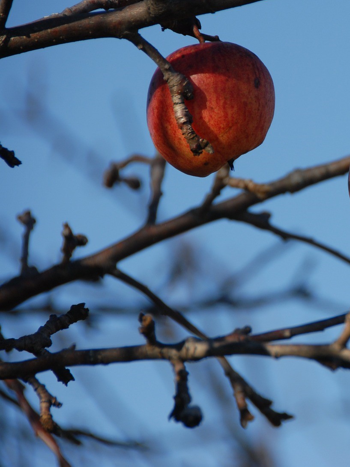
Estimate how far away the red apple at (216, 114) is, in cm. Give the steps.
Edge pixels: (206, 42), (206, 176)
Physical size ≈ 6.0 cm
Size in the image = 176 - 42 = 134 px
Focal length ≈ 5380 px
Depth = focal length × physical size / size in the image = 5380 × 6.0 / 134 = 240.9 cm
